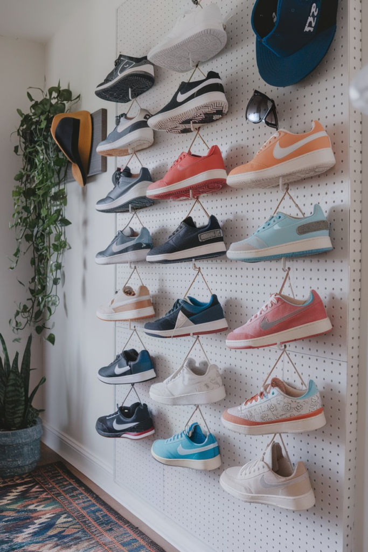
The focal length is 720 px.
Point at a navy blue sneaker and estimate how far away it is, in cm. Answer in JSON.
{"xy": [188, 319], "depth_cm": 217.3}
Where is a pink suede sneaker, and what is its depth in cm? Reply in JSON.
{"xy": [282, 323], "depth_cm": 184.6}
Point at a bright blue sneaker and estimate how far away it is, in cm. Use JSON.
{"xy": [285, 237], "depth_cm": 185.0}
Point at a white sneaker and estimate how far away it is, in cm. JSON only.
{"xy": [270, 481], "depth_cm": 187.1}
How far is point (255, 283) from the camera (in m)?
2.105
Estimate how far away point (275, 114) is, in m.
1.976
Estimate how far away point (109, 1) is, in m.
2.888
